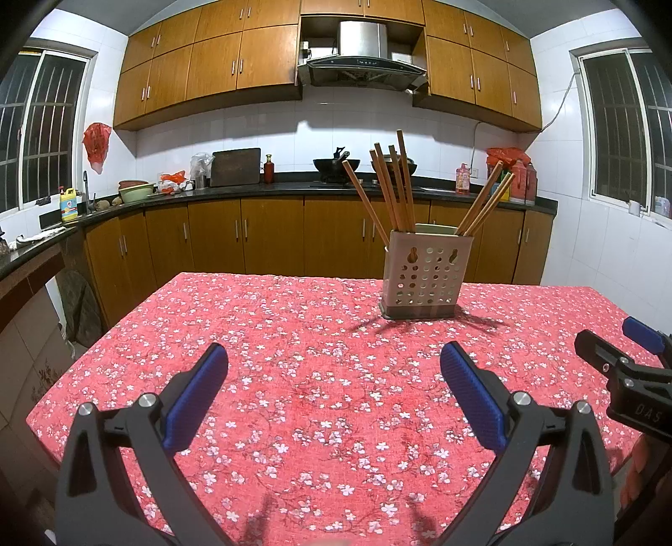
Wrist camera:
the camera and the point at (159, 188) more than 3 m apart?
No
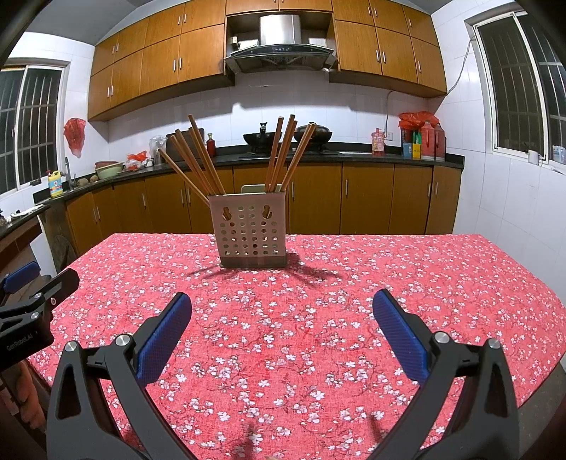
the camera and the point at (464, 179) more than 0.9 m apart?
Yes
